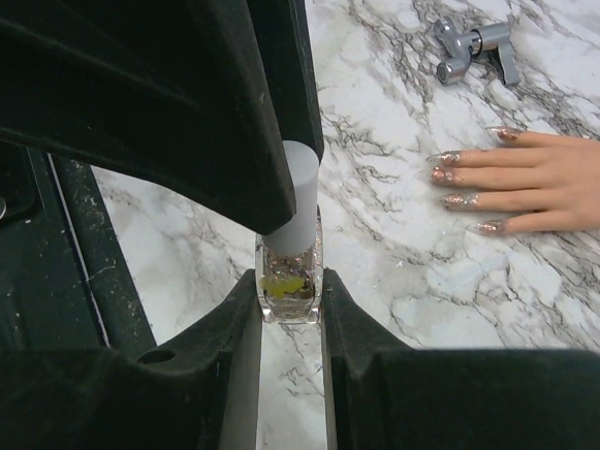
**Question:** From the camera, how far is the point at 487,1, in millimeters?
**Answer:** 455 millimeters

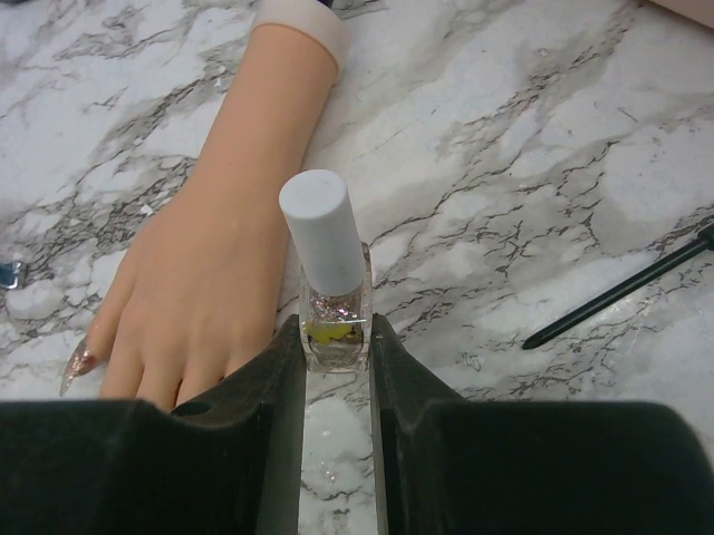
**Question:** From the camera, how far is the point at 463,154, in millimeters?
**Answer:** 212 millimeters

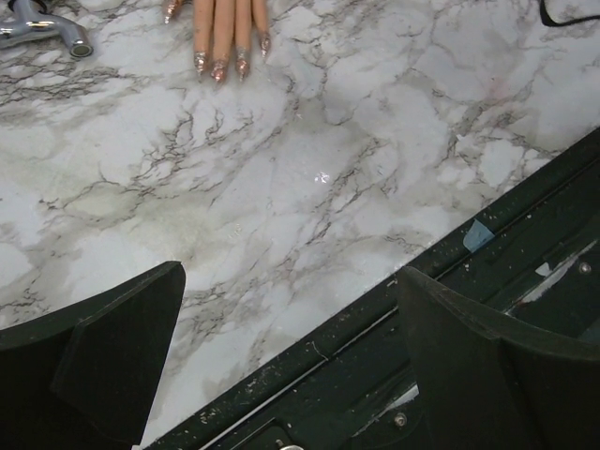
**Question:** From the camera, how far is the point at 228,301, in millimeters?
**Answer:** 317 millimeters

